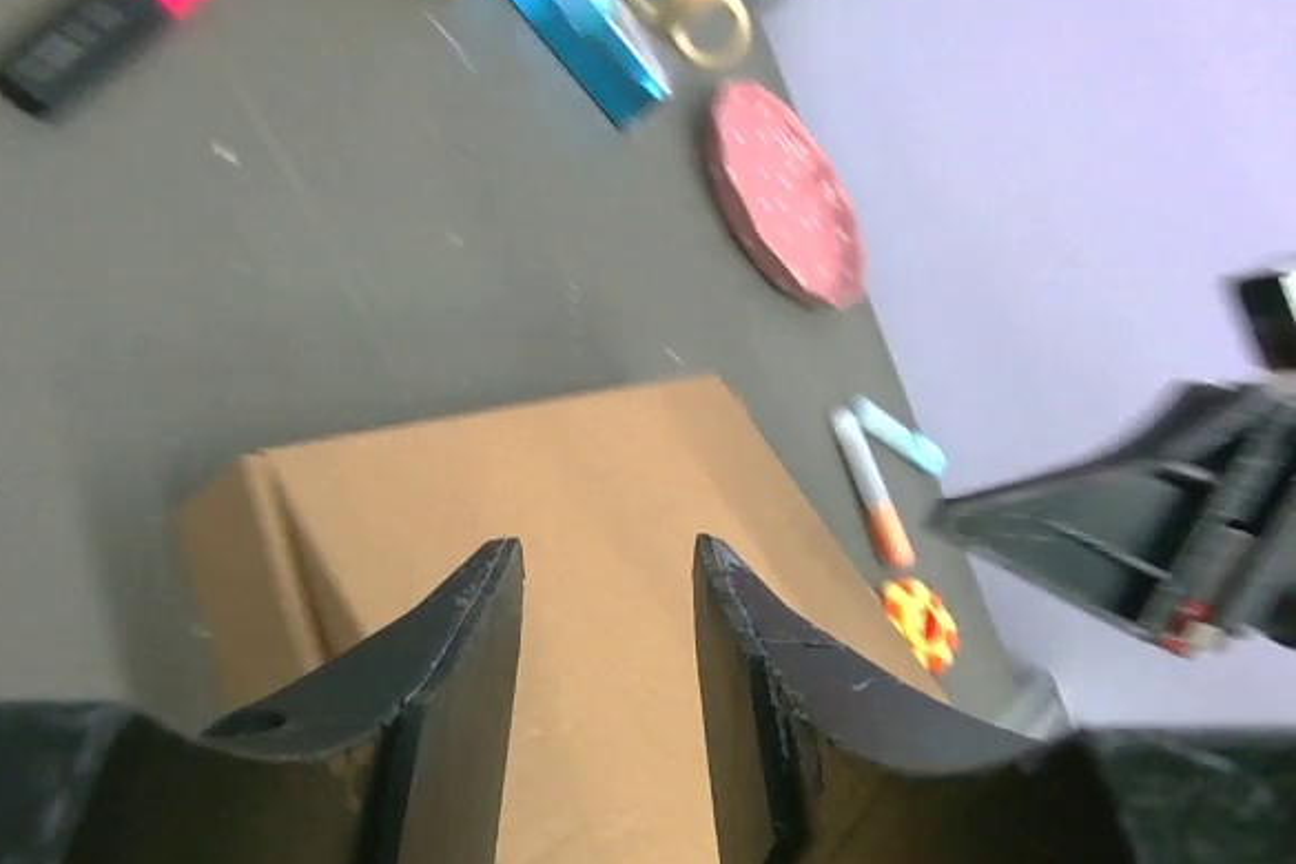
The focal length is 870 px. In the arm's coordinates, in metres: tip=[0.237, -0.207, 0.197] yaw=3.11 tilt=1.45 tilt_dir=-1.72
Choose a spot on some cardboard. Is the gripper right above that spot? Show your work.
Cardboard: at (543, 468)
Going straight down, the gripper lands at: (184, 724)
Offset right in the image ≈ 0.078 m
Offset up in the image ≈ 0.092 m
Image right, in the arm's axes = (cos(yaw), sin(yaw)) = (cos(3.11), sin(3.11)) = (-1.000, 0.032)
Image up, in the arm's axes = (-sin(yaw), cos(yaw)) = (-0.032, -1.000)
Move = offset right * image right + offset up * image up = 0.078 * (-1.000, 0.032) + 0.092 * (-0.032, -1.000) = (-0.081, -0.090) m
Goal = tip + move = (0.237, -0.207) + (-0.081, -0.090) = (0.156, -0.297) m
Distance to move = sqrt((-0.081)^2 + (-0.090)^2) = 0.121 m
Lined up (within 0.02 m)? 0.121 >= 0.02, so no
